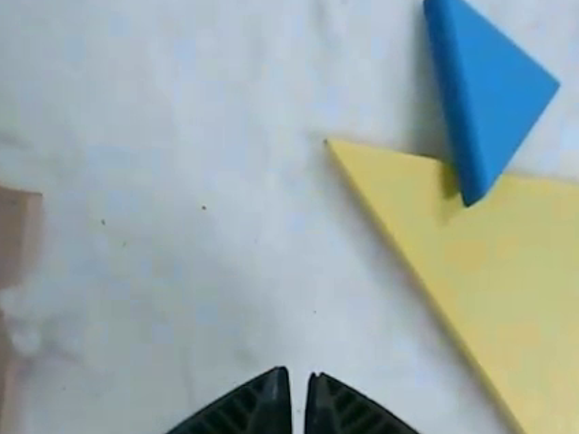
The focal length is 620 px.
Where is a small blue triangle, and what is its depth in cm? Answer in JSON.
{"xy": [486, 88], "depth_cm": 13.0}
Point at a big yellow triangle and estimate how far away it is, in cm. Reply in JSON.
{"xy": [511, 293], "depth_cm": 14.1}
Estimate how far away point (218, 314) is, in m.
0.145
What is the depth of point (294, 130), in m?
0.141
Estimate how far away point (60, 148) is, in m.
0.140
